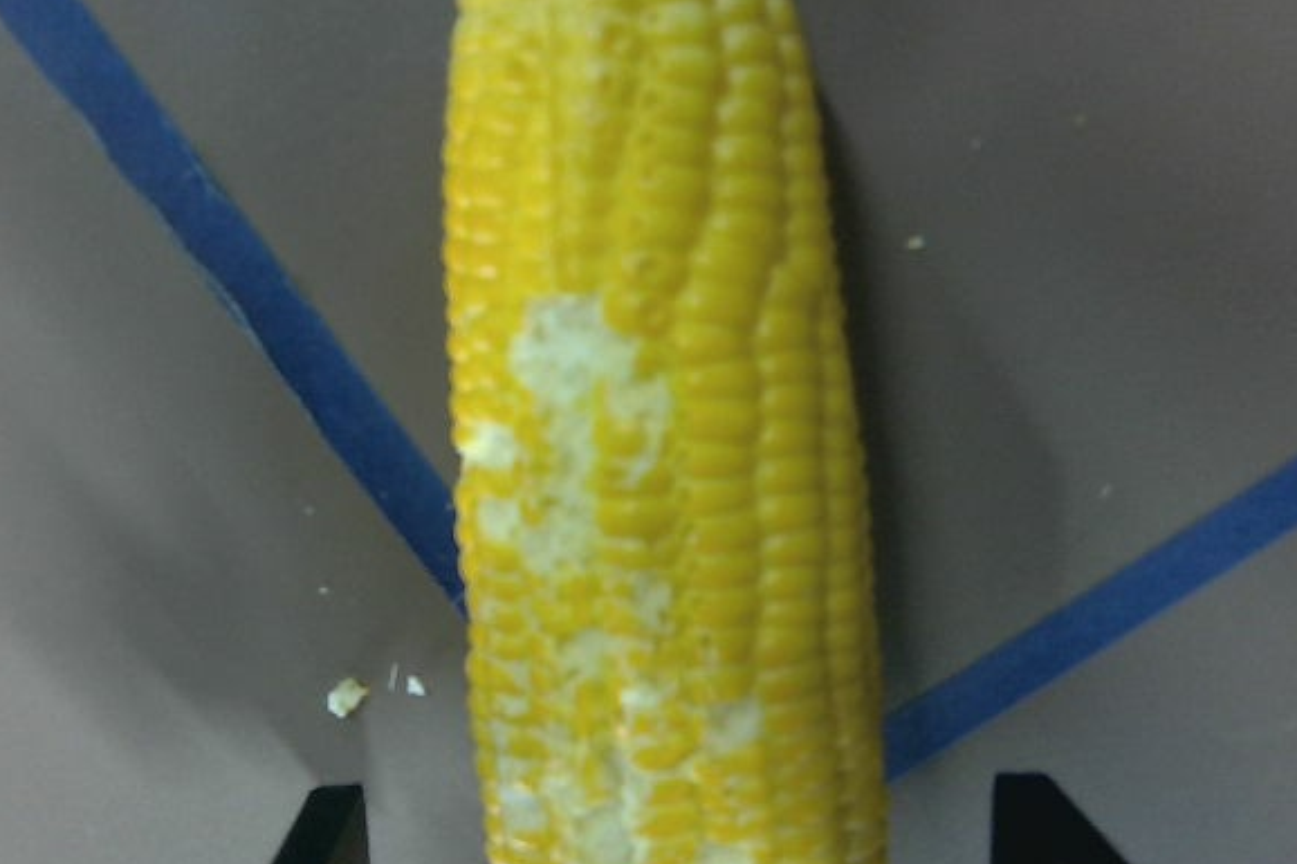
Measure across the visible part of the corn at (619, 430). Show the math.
True span ≈ 4.6 cm
Opposite edges: (455, 442), (858, 415)
Span in the image = √((858 − 455)² + (442 − 415)²) = 404 px
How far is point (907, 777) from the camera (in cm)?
16.4
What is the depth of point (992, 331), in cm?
14.9
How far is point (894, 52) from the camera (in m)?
0.141
